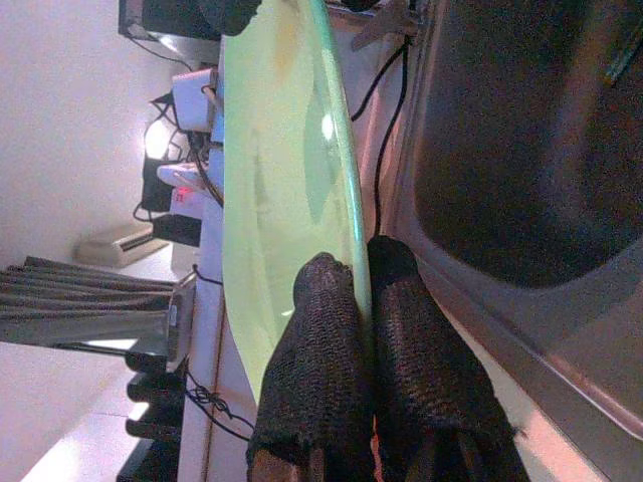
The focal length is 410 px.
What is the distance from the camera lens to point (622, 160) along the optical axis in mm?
376

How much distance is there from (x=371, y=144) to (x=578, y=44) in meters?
0.249

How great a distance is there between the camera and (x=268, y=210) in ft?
0.681

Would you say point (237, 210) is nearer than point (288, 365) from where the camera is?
No

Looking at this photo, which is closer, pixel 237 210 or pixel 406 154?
pixel 237 210

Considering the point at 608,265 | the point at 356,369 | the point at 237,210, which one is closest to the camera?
the point at 356,369

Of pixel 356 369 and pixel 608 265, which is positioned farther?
pixel 608 265

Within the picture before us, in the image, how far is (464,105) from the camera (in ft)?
1.474

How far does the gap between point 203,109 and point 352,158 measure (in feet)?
1.538

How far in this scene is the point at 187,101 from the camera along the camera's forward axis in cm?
49.8

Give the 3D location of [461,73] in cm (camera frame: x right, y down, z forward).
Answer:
(15.1, -19.0, 44.5)

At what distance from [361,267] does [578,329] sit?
0.393ft

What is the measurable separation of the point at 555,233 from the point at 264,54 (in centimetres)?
33.2

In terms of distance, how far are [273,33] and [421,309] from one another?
0.142m

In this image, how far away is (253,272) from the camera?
238 mm

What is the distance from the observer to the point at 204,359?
0.584m

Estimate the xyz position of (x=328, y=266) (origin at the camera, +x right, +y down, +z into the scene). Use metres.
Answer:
(0.001, 0.004, 0.086)

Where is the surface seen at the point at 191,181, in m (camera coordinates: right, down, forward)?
(-0.181, -0.088, 0.552)

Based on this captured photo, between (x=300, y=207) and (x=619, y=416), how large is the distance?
0.132 metres

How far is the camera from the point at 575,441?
145 millimetres

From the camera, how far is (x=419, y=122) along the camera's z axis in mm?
460

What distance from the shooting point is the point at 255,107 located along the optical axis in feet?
0.659

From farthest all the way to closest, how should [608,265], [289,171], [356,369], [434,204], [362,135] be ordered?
[362,135]
[434,204]
[289,171]
[608,265]
[356,369]
